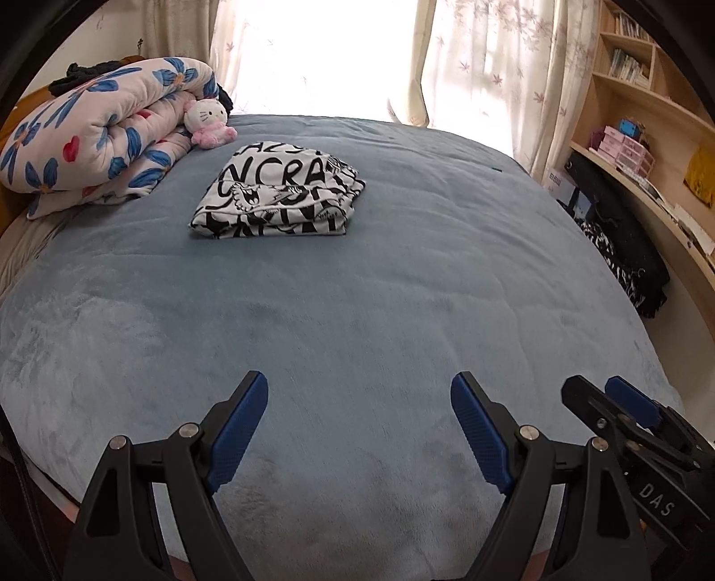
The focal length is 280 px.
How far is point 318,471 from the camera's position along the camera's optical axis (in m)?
0.183

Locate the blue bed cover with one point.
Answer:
(357, 313)

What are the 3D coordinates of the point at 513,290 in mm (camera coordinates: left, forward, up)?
(-213, 329, 18)

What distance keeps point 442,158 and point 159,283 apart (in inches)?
28.67

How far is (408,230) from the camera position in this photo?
404 mm

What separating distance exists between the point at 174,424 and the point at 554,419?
366mm

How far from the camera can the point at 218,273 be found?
32.1 cm

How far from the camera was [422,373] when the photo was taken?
0.812ft

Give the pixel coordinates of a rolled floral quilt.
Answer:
[93, 133]

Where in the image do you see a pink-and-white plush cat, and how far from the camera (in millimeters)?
(207, 122), 686 millimeters

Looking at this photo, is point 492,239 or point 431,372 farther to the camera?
point 492,239

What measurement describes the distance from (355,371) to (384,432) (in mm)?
63

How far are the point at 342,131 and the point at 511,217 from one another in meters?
0.604

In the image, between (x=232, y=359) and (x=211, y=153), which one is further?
(x=211, y=153)

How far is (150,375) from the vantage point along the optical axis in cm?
21.6

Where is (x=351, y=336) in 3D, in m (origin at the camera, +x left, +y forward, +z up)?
(0.005, 0.270, -0.032)

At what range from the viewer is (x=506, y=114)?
1006 mm

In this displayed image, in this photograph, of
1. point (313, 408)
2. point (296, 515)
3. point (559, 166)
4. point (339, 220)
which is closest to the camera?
point (296, 515)

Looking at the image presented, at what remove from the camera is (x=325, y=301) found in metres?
0.301

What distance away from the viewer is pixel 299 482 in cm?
17.6
